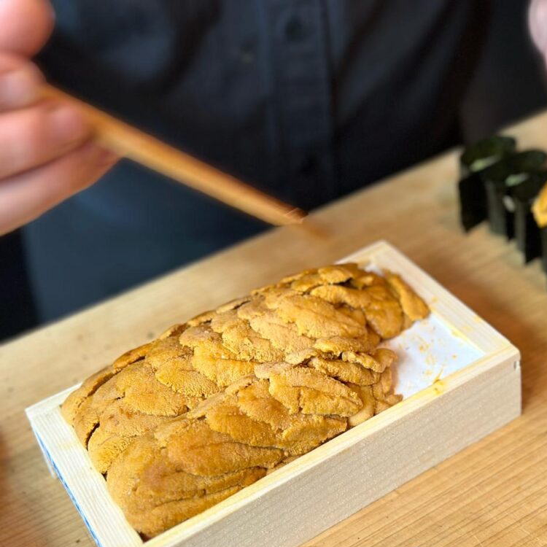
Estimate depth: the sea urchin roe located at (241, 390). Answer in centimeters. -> The depth is 47.9 cm.
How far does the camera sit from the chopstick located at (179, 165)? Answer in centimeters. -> The chopstick located at (179, 165) sits about 47.8 cm away.
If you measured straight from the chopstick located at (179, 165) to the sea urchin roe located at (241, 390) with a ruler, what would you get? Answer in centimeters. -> I'd say 8.8 cm.
